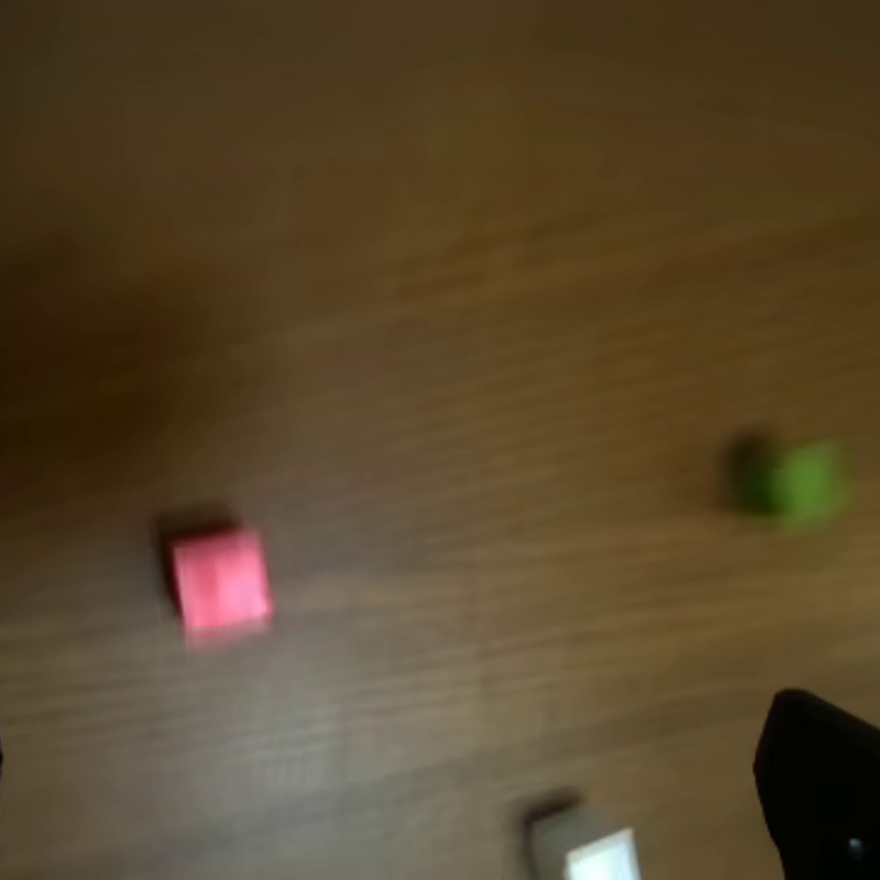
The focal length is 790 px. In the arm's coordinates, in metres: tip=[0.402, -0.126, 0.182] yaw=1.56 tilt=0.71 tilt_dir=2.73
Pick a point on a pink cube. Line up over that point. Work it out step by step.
Pink cube: pixel (221, 580)
Spot straight below the gripper: (205, 635)
Offset right in the picture: about 0.004 m
Offset up in the picture: about 0.018 m
Picture right, in the arm's axes = (cos(yaw), sin(yaw)) = (cos(1.56), sin(1.56)) = (0.011, 1.000)
Picture up, in the arm's axes = (-sin(yaw), cos(yaw)) = (-1.000, 0.011)
Move = offset right * picture right + offset up * picture up = 0.004 * (0.011, 1.000) + 0.018 * (-1.000, 0.011) = (-0.018, 0.004) m
Goal = tip + move = (0.402, -0.126) + (-0.018, 0.004) = (0.384, -0.122) m
Distance to move = sqrt((-0.018)^2 + 0.004^2) = 0.018 m
Lined up to begin with (within 0.02 m)? 0.018 < 0.02, so yes
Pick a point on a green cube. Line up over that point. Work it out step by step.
Green cube: pixel (785, 477)
Spot straight below the gripper: (205, 635)
Offset right in the picture: about 0.240 m
Offset up in the picture: about 0.069 m
Picture right, in the arm's axes = (cos(yaw), sin(yaw)) = (cos(1.56), sin(1.56)) = (0.011, 1.000)
Picture up, in the arm's axes = (-sin(yaw), cos(yaw)) = (-1.000, 0.011)
Move = offset right * picture right + offset up * picture up = 0.240 * (0.011, 1.000) + 0.069 * (-1.000, 0.011) = (-0.066, 0.241) m
Goal = tip + move = (0.402, -0.126) + (-0.066, 0.241) = (0.336, 0.115) m
Distance to move = sqrt((-0.066)^2 + 0.241^2) = 0.250 m
Lined up to begin with (within 0.02 m)? 0.250 >= 0.02, so no
